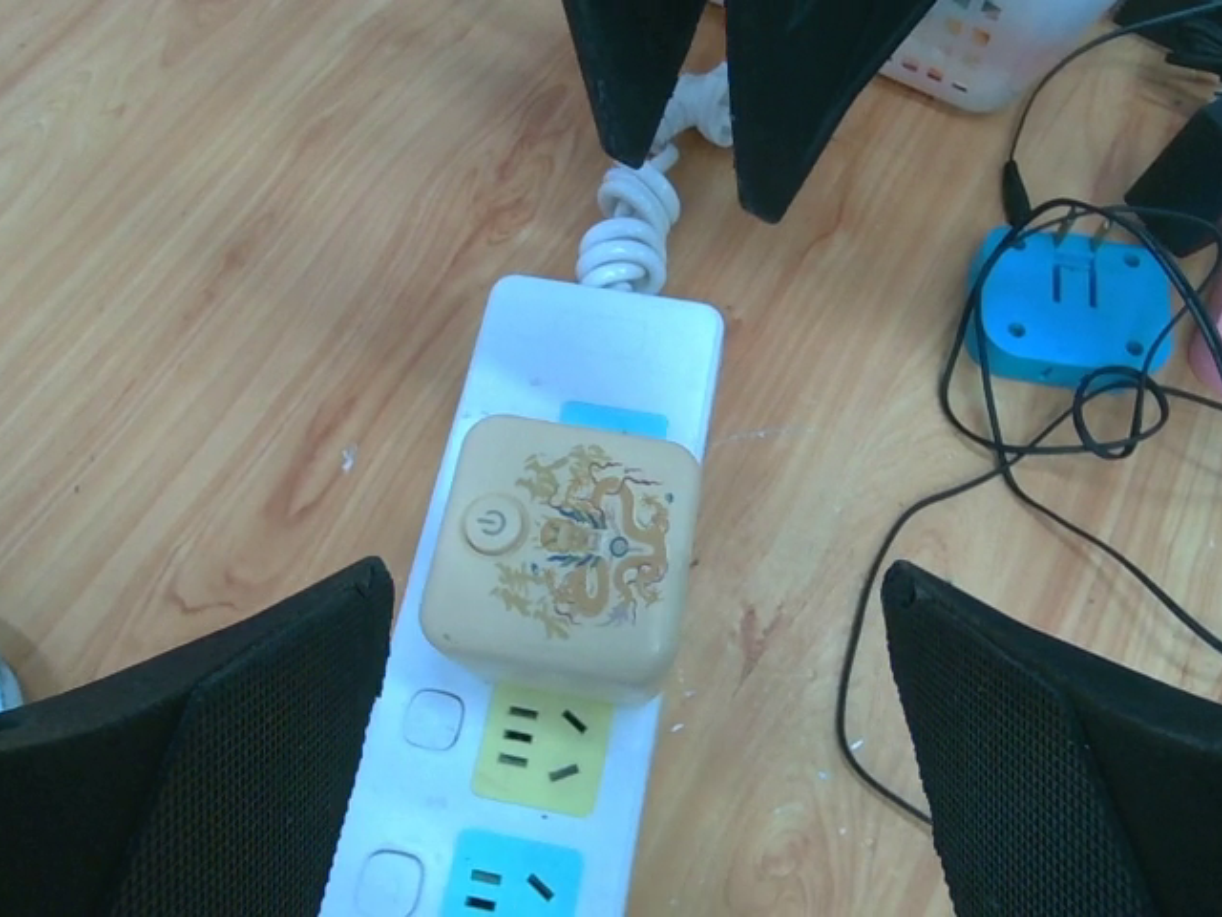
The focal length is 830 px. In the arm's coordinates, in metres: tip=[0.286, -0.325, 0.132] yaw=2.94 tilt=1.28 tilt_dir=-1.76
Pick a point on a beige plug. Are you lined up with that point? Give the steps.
Beige plug: at (556, 591)
Where the gripper would land if it went straight down: (637, 608)
Offset right in the picture ~ -0.018 m
Offset up in the picture ~ 0.003 m
Picture right, in the arm's axes = (cos(yaw), sin(yaw)) = (cos(2.94), sin(2.94)) = (-0.980, 0.200)
Picture up, in the arm's axes = (-sin(yaw), cos(yaw)) = (-0.200, -0.980)
Move = offset right * picture right + offset up * picture up = -0.018 * (-0.980, 0.200) + 0.003 * (-0.200, -0.980) = (0.017, -0.007) m
Goal = tip + move = (0.286, -0.325) + (0.017, -0.007) = (0.303, -0.332) m
Length of the move = sqrt(0.017**2 + (-0.007)**2) = 0.018 m
Lined up (within 0.02 m)? 0.018 < 0.02, so yes
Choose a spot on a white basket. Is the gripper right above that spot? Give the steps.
White basket: at (982, 46)
Where the gripper would land if it went straight down: (637, 608)
Offset right in the picture ~ 0.117 m
Offset up in the picture ~ 0.217 m
Picture right, in the arm's axes = (cos(yaw), sin(yaw)) = (cos(2.94), sin(2.94)) = (-0.980, 0.200)
Picture up, in the arm's axes = (-sin(yaw), cos(yaw)) = (-0.200, -0.980)
Move = offset right * picture right + offset up * picture up = 0.117 * (-0.980, 0.200) + 0.217 * (-0.200, -0.980) = (-0.158, -0.189) m
Goal = tip + move = (0.286, -0.325) + (-0.158, -0.189) = (0.128, -0.514) m
Length of the move = sqrt((-0.158)**2 + (-0.189)**2) = 0.246 m
Lined up (within 0.02 m)? 0.246 >= 0.02, so no
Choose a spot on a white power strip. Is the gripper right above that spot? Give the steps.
White power strip: at (594, 358)
Where the gripper would land if it went straight down: (637, 608)
Offset right in the picture ~ -0.018 m
Offset up in the picture ~ 0.094 m
Picture right, in the arm's axes = (cos(yaw), sin(yaw)) = (cos(2.94), sin(2.94)) = (-0.980, 0.200)
Picture up, in the arm's axes = (-sin(yaw), cos(yaw)) = (-0.200, -0.980)
Move = offset right * picture right + offset up * picture up = -0.018 * (-0.980, 0.200) + 0.094 * (-0.200, -0.980) = (-0.001, -0.096) m
Goal = tip + move = (0.286, -0.325) + (-0.001, -0.096) = (0.285, -0.421) m
Length of the move = sqrt((-0.001)**2 + (-0.096)**2) = 0.096 m
Lined up (within 0.02 m)? 0.096 >= 0.02, so no
